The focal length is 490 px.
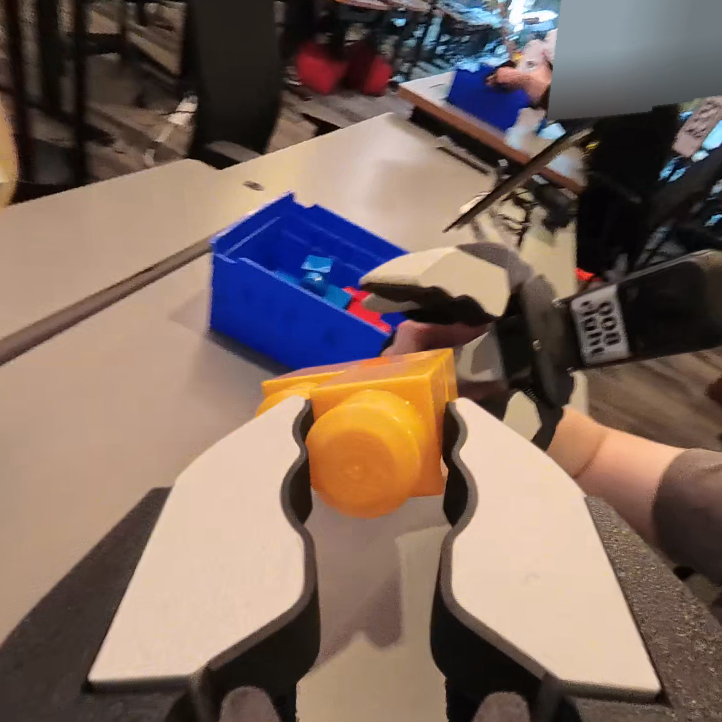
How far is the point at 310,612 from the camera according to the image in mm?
69

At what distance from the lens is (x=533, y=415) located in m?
0.254

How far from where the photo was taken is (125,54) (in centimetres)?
300.1

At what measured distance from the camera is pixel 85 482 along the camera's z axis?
371mm

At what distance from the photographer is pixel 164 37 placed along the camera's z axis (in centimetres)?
410.5

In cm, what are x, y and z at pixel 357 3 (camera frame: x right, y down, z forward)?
(-0.7, -247.1, 400.7)

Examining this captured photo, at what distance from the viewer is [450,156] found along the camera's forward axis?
1773 mm

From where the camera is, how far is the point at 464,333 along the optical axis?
0.277 metres

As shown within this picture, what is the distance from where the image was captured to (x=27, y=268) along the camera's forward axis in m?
0.536

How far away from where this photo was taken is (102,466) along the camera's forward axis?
38.6 centimetres

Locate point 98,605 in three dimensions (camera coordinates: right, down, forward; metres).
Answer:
(-0.037, 0.036, 0.067)
